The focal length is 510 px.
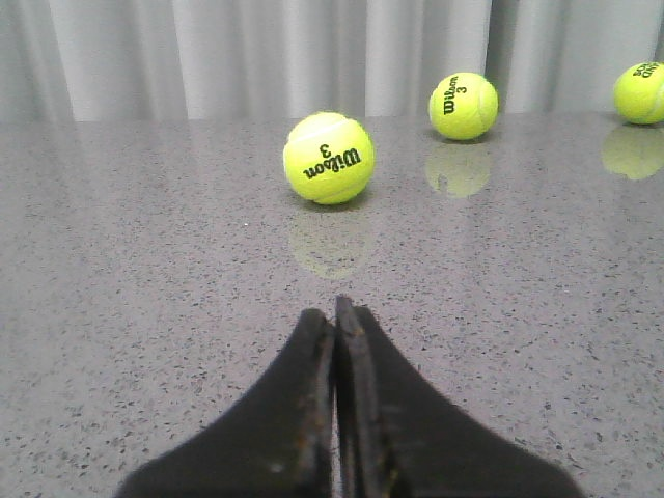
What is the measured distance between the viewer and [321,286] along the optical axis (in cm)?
28.5

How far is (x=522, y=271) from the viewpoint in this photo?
0.293m

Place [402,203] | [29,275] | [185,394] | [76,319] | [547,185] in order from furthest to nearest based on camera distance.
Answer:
[547,185] → [402,203] → [29,275] → [76,319] → [185,394]

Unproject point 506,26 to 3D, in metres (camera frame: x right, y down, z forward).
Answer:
(0.210, -0.241, 0.620)

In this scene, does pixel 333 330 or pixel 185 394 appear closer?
pixel 333 330

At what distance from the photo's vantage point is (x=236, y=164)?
1.612 ft

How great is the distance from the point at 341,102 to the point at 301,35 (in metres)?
0.096

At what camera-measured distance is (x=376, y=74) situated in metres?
0.629

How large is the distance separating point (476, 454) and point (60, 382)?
213 millimetres

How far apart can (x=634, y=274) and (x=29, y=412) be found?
12.03 inches

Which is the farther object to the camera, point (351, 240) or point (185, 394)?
point (351, 240)

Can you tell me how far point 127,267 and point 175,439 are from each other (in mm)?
149

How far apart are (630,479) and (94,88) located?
67.3cm

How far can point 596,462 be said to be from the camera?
17.7cm

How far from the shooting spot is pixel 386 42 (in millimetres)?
609

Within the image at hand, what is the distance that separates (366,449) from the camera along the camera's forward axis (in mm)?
76

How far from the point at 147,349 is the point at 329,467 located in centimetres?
17.6

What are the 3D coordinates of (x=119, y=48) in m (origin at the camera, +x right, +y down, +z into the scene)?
(-0.262, -0.219, 0.631)

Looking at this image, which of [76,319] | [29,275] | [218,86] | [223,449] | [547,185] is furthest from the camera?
[218,86]

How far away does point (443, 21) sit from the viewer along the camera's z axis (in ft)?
2.011

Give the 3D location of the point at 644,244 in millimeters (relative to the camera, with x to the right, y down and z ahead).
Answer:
(193, 11, 318)

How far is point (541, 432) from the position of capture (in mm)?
190

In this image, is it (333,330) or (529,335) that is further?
(529,335)
